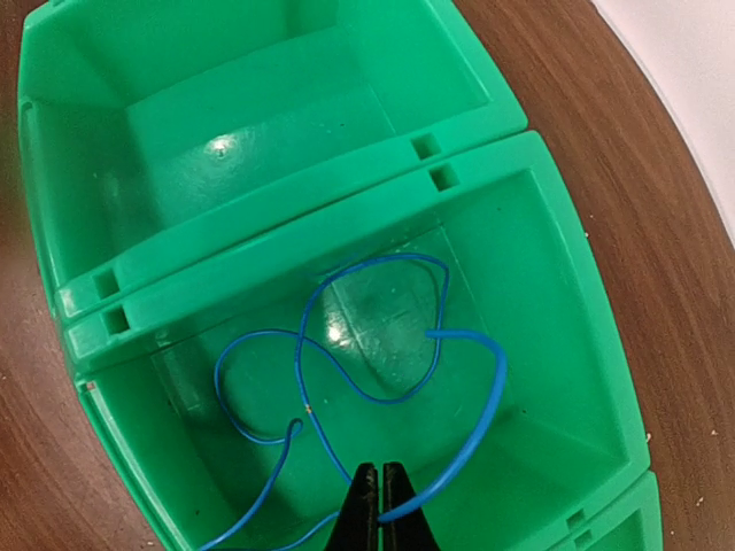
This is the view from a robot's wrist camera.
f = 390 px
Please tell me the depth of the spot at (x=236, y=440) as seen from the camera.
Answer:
Approximately 154 millimetres.
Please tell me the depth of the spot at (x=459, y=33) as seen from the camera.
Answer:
Approximately 102 millimetres.
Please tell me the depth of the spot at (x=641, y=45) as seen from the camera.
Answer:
Approximately 226 millimetres.
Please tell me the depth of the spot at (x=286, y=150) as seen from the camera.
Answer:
Approximately 169 millimetres.
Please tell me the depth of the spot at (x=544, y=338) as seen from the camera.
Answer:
Approximately 126 millimetres.
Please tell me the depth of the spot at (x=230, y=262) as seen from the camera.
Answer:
Approximately 86 millimetres.
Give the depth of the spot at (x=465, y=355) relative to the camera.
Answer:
Approximately 171 millimetres.
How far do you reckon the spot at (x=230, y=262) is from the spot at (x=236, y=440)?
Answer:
Approximately 105 millimetres.
